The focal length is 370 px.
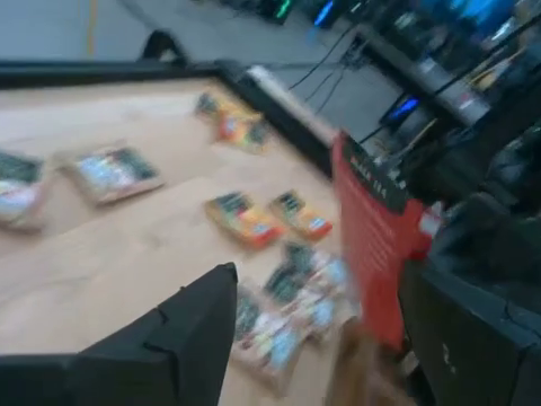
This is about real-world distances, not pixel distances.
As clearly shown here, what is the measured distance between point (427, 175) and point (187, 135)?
333mm

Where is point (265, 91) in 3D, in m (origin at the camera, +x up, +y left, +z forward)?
(0.189, 0.008, 0.625)

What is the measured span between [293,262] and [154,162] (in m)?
0.175

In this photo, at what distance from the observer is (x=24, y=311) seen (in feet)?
0.725

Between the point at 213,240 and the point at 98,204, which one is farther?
the point at 213,240

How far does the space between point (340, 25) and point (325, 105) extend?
2.796 m

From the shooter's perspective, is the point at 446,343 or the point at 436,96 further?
the point at 436,96

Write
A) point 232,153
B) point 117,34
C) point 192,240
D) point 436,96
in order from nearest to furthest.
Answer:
point 192,240, point 232,153, point 436,96, point 117,34

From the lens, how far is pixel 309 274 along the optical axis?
0.374 meters

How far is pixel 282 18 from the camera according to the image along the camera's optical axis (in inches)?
193.47

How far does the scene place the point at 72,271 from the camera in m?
0.254

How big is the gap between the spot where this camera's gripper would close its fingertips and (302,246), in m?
0.294

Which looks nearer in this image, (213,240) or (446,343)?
(446,343)

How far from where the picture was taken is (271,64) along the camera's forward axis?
3.526 meters

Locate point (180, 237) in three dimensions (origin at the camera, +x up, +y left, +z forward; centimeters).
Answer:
(-3.1, 7.9, 32.7)

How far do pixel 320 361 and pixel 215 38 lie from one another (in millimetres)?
3349

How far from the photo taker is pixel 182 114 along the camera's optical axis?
0.470m

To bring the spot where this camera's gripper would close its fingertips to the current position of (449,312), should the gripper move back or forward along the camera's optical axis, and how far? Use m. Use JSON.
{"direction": "back", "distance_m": 0.032}

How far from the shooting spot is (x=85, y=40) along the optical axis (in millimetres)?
2095

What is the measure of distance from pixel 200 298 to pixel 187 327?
0.49 inches

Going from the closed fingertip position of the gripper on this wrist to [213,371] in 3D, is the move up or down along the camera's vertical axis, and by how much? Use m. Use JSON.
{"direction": "down", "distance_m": 0.018}

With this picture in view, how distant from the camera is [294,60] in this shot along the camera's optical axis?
13.201 feet

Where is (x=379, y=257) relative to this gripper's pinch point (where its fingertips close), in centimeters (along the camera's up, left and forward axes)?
(0.3, -2.1, 0.4)

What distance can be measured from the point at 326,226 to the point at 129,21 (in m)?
2.684

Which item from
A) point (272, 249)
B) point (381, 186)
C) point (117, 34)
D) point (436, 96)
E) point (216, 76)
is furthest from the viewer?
point (117, 34)

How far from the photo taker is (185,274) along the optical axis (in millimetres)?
302

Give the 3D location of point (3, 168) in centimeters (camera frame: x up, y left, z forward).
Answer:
(2.6, 19.9, 27.7)
